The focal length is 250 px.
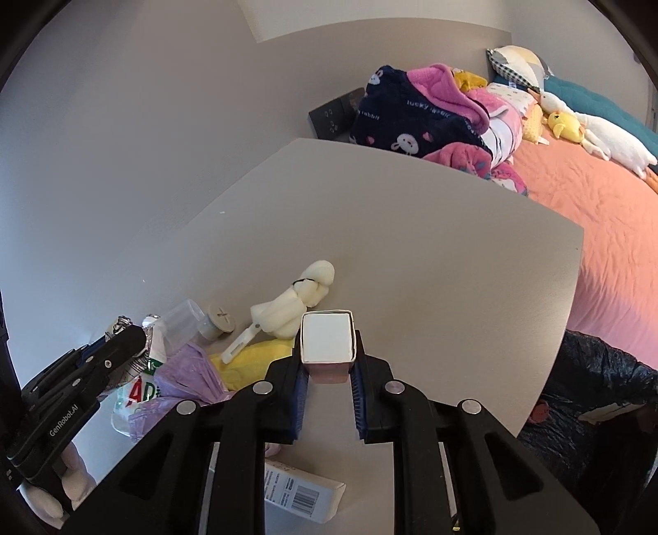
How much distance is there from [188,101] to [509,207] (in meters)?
0.453

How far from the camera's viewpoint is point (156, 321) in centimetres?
21.1

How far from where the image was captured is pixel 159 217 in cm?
33.3

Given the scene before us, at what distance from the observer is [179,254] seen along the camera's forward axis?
32.9 cm

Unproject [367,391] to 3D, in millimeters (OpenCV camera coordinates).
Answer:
(12, 37, 76)

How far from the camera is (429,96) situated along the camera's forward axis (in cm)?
34.9

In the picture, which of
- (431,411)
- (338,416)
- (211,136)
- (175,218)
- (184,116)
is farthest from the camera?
(175,218)

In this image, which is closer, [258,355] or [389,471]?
[389,471]

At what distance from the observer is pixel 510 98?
734 mm

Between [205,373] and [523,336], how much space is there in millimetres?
248

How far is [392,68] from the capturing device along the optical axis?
354 millimetres

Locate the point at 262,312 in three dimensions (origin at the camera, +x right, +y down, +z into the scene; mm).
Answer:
(-52, 27, 188)

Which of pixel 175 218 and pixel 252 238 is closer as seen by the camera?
pixel 252 238

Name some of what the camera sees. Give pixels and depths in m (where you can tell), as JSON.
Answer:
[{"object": "black bin bag", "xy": [592, 390]}, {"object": "pink carton", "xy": [327, 350], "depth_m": 0.093}]

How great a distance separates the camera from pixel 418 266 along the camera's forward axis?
0.669ft

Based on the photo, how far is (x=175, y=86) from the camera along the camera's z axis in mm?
242

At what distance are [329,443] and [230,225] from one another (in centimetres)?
29.1

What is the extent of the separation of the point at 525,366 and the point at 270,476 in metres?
0.186
